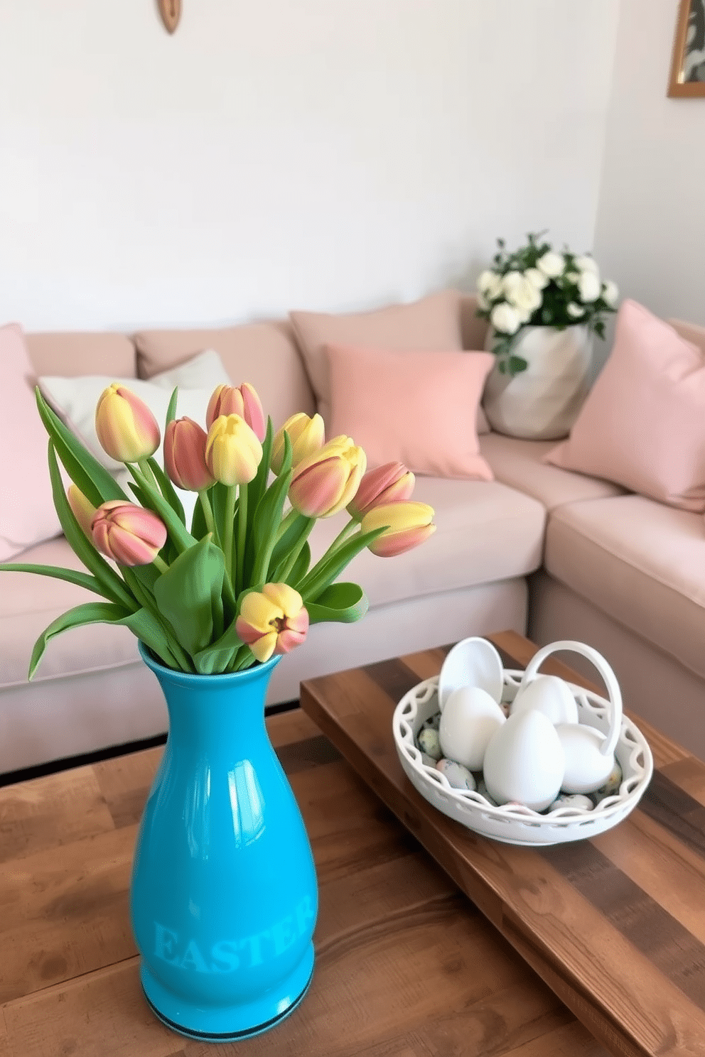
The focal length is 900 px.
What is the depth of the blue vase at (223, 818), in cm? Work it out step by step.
Edge pixels: (235, 672), (217, 1039)
Real size: about 32.9 cm
Size in the image = sqrt((235 - 217)^2 + (1039 - 672)^2) = 367 px
Depth = focal length * real size / size in the image = 900 * 32.9 / 367 = 80.7 cm
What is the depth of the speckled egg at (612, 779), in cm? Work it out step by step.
Edge pixels: (618, 761), (596, 799)
Real size: about 5.2 cm
Size in the image = sqrt((618 - 596)^2 + (799 - 761)^2) = 44 px
Depth = focal length * real size / size in the image = 900 * 5.2 / 44 = 106.4 cm
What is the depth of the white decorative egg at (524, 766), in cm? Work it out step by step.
Edge pixels: (532, 709), (533, 809)
Real size: about 11.1 cm
Size in the image = sqrt((533 - 532)^2 + (809 - 709)^2) = 100 px
Depth = focal length * real size / size in the image = 900 * 11.1 / 100 = 99.9 cm
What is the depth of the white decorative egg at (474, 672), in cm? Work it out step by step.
Edge pixels: (486, 640), (441, 711)
Real size: about 11.3 cm
Size in the image = sqrt((486 - 441)^2 + (711 - 640)^2) = 84 px
Depth = focal length * real size / size in the image = 900 * 11.3 / 84 = 121.1 cm
